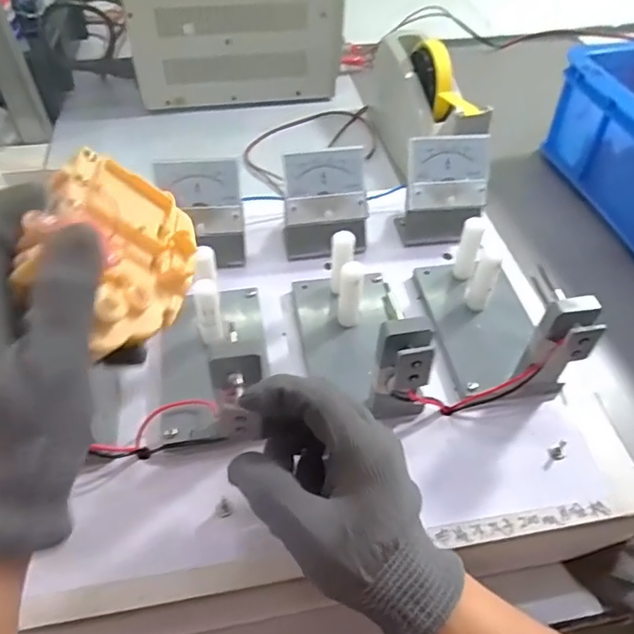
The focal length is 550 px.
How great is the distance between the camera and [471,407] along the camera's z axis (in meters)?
0.35

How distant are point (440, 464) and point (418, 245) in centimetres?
19.6

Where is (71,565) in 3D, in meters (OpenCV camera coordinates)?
(-0.122, 0.123, 0.273)

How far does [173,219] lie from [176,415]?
0.396 feet

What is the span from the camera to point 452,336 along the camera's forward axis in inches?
15.72

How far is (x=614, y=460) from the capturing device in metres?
0.34

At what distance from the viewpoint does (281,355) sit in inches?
14.80

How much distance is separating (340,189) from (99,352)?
0.25 m

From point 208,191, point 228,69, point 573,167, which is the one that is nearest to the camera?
point 208,191

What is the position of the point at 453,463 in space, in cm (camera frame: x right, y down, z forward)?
(8.1, 8.7, 32.6)

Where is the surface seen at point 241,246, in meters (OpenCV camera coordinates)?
(-0.060, -0.056, 0.436)

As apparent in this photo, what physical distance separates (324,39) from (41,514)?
64.5 cm

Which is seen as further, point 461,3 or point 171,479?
point 461,3

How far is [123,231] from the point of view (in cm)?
24.4

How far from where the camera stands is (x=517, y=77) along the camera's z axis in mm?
984

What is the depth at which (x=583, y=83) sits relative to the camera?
1.895ft

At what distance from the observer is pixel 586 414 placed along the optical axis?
1.155ft

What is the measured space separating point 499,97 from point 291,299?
0.81 meters

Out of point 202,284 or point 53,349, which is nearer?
point 53,349

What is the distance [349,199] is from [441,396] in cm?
16.4

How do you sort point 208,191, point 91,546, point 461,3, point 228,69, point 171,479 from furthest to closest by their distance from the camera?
point 461,3, point 228,69, point 208,191, point 171,479, point 91,546

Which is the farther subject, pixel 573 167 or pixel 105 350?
pixel 573 167

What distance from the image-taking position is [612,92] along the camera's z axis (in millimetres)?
546
